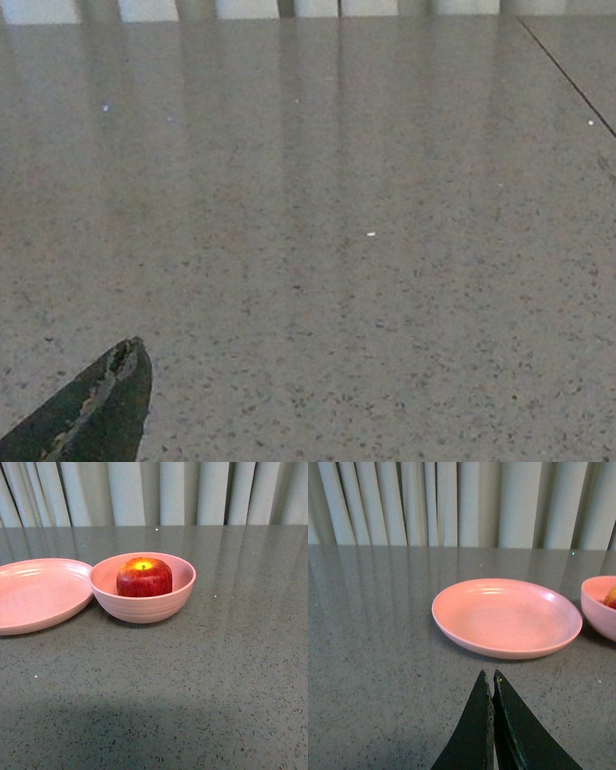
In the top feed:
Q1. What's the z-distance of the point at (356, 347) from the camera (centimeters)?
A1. About 29.1 centimeters.

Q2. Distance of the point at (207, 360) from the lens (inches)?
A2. About 11.4 inches.

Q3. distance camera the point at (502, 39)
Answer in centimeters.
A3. 64.0 centimeters from the camera.

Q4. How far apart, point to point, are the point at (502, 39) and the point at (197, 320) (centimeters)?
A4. That's roughly 46.4 centimeters.

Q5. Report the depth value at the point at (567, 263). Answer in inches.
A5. 13.1 inches or so.

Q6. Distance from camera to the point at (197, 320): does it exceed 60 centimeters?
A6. No.

